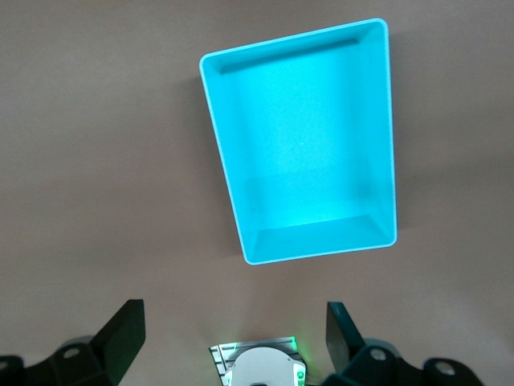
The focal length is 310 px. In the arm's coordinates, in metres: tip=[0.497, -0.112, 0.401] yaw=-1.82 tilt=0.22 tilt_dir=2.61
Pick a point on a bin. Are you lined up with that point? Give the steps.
Bin: pixel (301, 145)
Spot straight below the gripper: (264, 154)
Offset right in the image ≈ 0.063 m
Offset up in the image ≈ 0.016 m
Image right, in the arm's axes = (cos(yaw), sin(yaw)) = (cos(-1.82), sin(-1.82)) = (-0.247, -0.969)
Image up, in the arm's axes = (-sin(yaw), cos(yaw)) = (0.969, -0.247)
Move = offset right * image right + offset up * image up = 0.063 * (-0.247, -0.969) + 0.016 * (0.969, -0.247) = (0.000, -0.065) m
Target = tip + move = (0.497, -0.112) + (0.000, -0.065) = (0.497, -0.177) m
Length of the move = sqrt(0.000^2 + (-0.065)^2) = 0.065 m
Lined up (within 0.02 m)? 0.065 >= 0.02, so no
